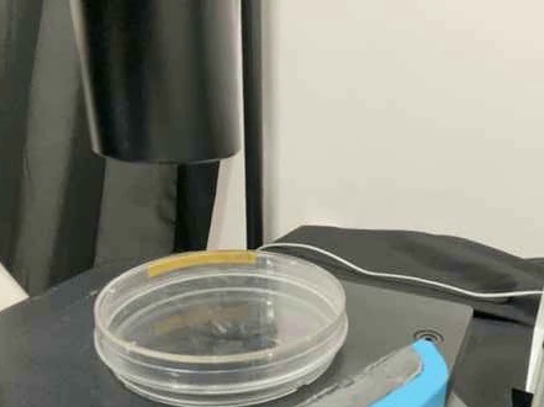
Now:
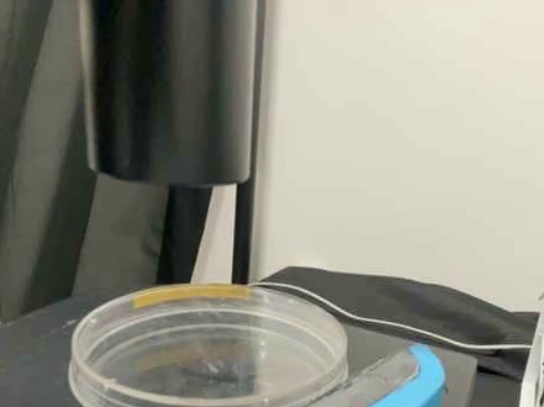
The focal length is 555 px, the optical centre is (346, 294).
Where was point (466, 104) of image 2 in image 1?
[472, 127]
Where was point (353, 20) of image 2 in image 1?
[358, 59]
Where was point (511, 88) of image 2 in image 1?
[513, 108]
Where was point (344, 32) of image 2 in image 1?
[351, 71]
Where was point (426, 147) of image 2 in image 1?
[436, 171]
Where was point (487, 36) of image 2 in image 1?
[486, 62]
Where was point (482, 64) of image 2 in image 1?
[484, 89]
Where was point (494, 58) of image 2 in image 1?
[494, 82]
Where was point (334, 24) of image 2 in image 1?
[341, 64]
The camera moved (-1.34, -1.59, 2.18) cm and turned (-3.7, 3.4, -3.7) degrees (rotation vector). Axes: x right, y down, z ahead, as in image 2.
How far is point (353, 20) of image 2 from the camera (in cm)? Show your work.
In image 1: (358, 59)
Lens distortion: small
Without the rotation = (358, 59) rotated by (3.7, -3.4, 3.7) degrees = (342, 16)
Disparity in x = 342 - 353 = -11 px
Pixels from centre = 342 - 346 = -4 px
Depth = (focal length * move right - pixels from centre * move ahead) / disparity = (555 * (-1.34) - (-4) * 2.18) / (-11) = (-743.7 - (-8.72)) / (-11) = -734.98 / (-11) = 66.8 cm
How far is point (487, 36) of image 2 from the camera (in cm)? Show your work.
In image 1: (486, 62)
Lens distortion: small
Without the rotation = (486, 62) rotated by (3.7, -3.4, 3.7) degrees = (471, 31)
Disparity in x = 471 - 487 = -16 px
Pixels from centre = 471 - 346 = 125 px
Depth = (focal length * move right - pixels from centre * move ahead) / disparity = (555 * (-1.34) - 125 * 2.18) / (-16) = (-743.7 - 272.5) / (-16) = -1016.2 / (-16) = 63.5 cm
